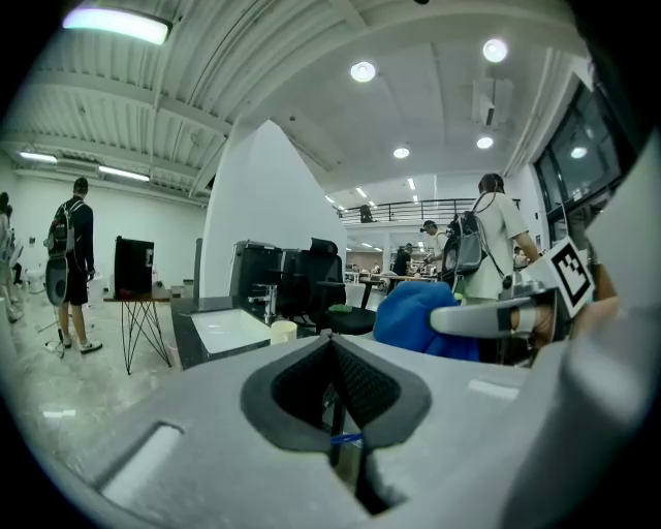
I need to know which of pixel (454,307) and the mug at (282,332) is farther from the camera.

mug at (282,332)

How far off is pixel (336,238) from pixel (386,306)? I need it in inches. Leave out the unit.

182.1

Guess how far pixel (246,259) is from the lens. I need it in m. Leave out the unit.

1.669

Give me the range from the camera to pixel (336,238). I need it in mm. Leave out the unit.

4734

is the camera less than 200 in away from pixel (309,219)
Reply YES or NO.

YES.

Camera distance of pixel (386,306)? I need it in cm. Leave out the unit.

17.6

